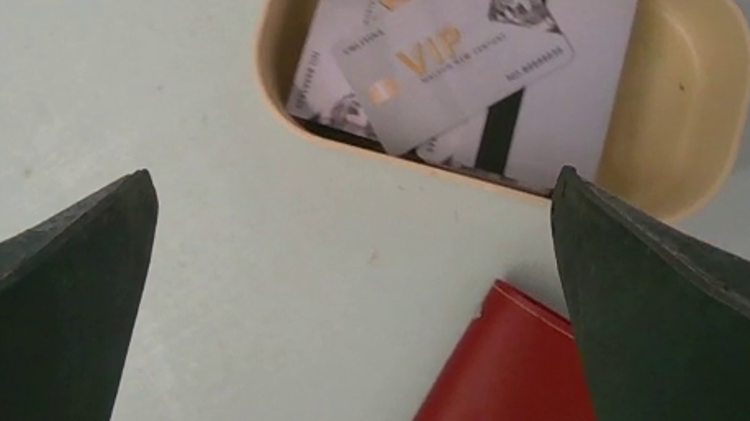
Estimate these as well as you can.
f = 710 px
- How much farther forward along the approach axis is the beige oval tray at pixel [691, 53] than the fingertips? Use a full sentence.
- The forward distance from the fingertips along the tool axis to the beige oval tray at pixel [691, 53] is 12.3 cm.
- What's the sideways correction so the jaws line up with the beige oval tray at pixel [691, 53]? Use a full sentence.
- Taken left-right from the claw, the beige oval tray at pixel [691, 53] is located 14.2 cm to the right.
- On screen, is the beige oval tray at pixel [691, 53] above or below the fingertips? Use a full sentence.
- The beige oval tray at pixel [691, 53] appears above the fingertips in the photo.
